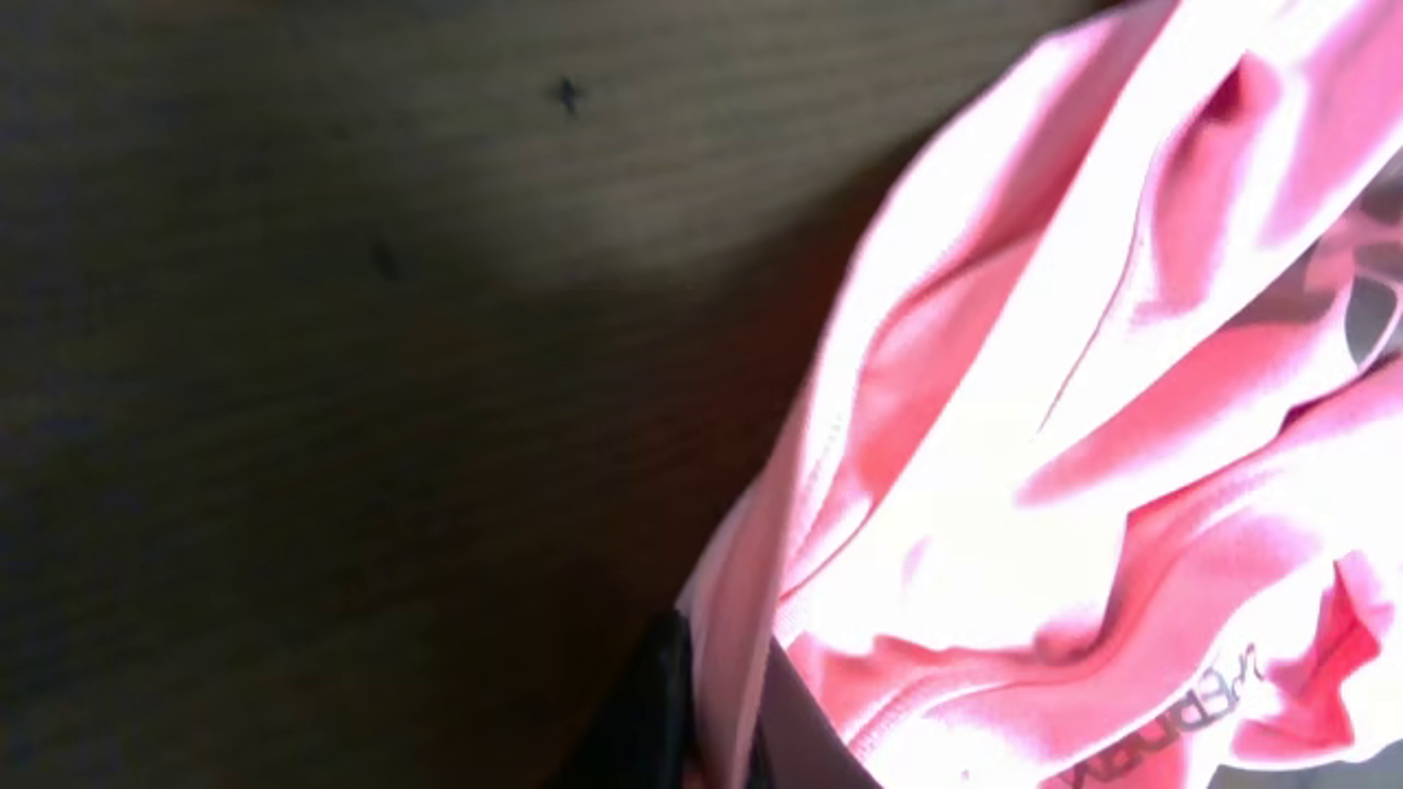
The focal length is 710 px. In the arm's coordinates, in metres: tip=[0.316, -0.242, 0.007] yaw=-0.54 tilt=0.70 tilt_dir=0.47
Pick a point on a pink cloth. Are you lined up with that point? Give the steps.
Pink cloth: pixel (1055, 546)
Going straight down, the gripper lands at: (656, 623)
Offset right in the picture ≈ 0.081 m
Offset up in the picture ≈ 0.010 m
Picture right, in the arm's axes = (cos(yaw), sin(yaw)) = (cos(-0.54), sin(-0.54)) = (0.858, -0.514)
Picture up, in the arm's axes = (-sin(yaw), cos(yaw)) = (0.514, 0.858)
Move = offset right · picture right + offset up · picture up = 0.081 · (0.858, -0.514) + 0.010 · (0.514, 0.858) = (0.075, -0.033) m
New position = tip + move = (0.316, -0.242) + (0.075, -0.033) = (0.391, -0.275) m
Distance to move = √(0.075² + (-0.033)²) = 0.082 m
Lined up (within 0.02 m)? 0.082 ≥ 0.02, so no
